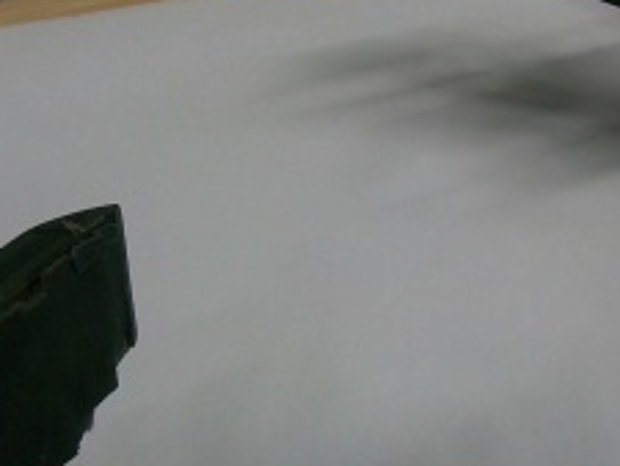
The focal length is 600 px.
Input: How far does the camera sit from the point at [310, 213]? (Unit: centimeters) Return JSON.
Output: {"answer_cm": 24.9}
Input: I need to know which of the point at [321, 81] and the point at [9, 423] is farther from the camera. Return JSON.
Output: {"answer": "point at [321, 81]"}
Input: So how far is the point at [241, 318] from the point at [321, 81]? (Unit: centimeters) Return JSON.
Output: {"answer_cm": 16.6}
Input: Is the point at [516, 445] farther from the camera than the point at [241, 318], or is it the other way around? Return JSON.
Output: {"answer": "point at [241, 318]"}
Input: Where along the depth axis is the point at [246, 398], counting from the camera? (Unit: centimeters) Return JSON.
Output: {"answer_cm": 18.9}
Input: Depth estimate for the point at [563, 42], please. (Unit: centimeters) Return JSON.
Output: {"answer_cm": 36.6}
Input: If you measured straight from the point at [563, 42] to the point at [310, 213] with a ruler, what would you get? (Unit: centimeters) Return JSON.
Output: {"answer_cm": 23.0}
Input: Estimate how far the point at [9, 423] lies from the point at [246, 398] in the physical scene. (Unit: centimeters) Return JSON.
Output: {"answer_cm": 12.6}
